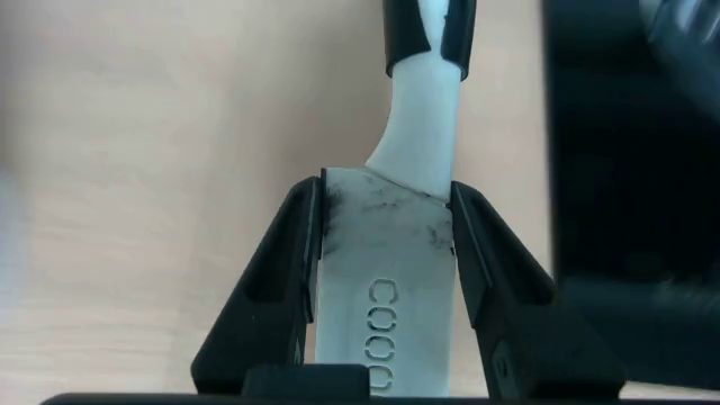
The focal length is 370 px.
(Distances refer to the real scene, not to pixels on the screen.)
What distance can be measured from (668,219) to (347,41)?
0.231m

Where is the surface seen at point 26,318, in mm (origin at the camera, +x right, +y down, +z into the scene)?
(-182, 64, 198)

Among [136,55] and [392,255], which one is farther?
[136,55]

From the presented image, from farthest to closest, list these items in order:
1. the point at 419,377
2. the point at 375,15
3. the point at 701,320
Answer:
the point at 375,15, the point at 701,320, the point at 419,377

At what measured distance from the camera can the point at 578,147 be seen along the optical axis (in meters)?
0.225

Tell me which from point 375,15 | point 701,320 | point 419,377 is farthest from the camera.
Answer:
point 375,15

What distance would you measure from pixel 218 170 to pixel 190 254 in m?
0.054

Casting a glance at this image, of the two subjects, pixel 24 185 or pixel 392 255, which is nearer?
pixel 392 255

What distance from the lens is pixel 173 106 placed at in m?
0.242

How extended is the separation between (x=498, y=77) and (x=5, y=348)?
0.331 m

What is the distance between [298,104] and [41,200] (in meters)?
0.169

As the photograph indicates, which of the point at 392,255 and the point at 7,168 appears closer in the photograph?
the point at 392,255

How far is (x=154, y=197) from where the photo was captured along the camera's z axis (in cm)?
22.0

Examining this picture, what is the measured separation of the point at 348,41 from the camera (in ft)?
0.844

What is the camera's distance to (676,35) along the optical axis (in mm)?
238

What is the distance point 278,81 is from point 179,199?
0.331 ft

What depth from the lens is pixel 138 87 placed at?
0.247 metres

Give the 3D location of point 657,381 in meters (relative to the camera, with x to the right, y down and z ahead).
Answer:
(0.153, 0.091, 0.182)

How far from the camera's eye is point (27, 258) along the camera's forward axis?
8.18 inches

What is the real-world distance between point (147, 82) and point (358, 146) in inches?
6.05

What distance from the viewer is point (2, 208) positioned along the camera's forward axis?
0.718ft

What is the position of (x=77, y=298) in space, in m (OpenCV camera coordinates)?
(-0.157, 0.054, 0.201)

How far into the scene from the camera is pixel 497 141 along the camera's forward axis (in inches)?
8.97
